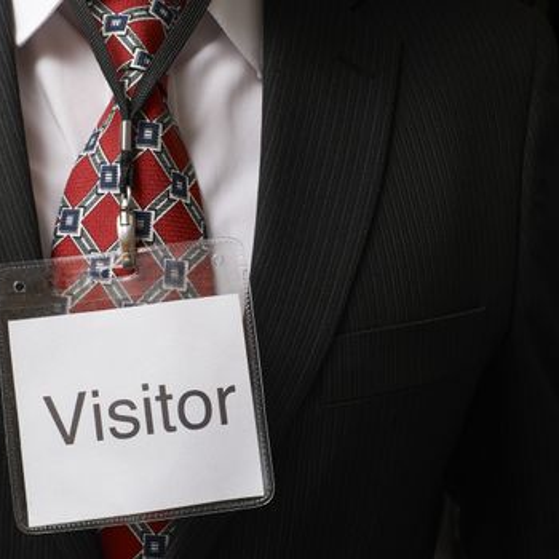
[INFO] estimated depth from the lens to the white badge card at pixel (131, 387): 65.6 centimeters.
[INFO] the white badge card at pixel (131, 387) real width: 11.5 centimeters.
